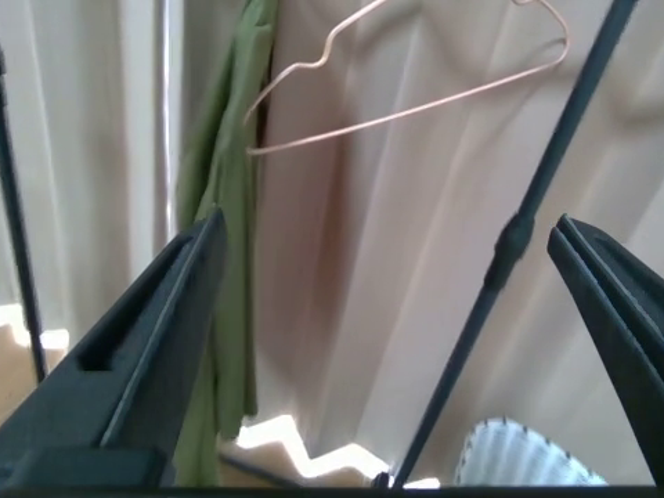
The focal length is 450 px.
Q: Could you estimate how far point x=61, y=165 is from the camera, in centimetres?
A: 83.7 centimetres
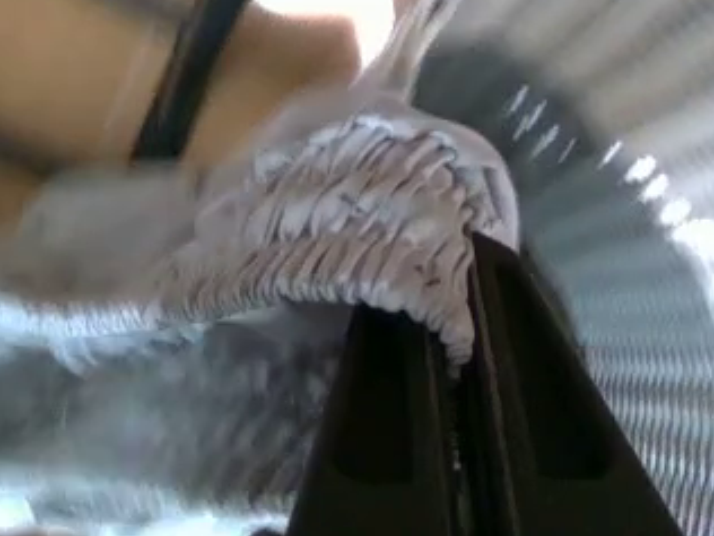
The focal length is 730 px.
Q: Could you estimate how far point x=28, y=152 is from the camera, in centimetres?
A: 62.8 centimetres
